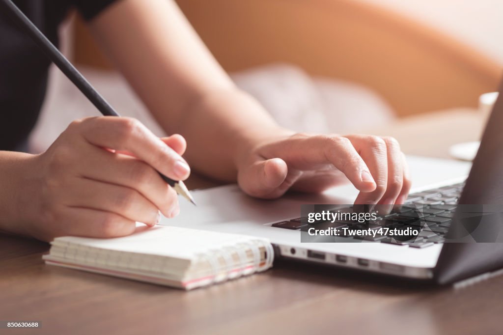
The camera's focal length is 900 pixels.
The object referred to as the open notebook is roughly 16 centimetres long.
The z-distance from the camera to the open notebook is 60 centimetres.
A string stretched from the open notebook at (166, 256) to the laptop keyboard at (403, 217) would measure 20 centimetres.
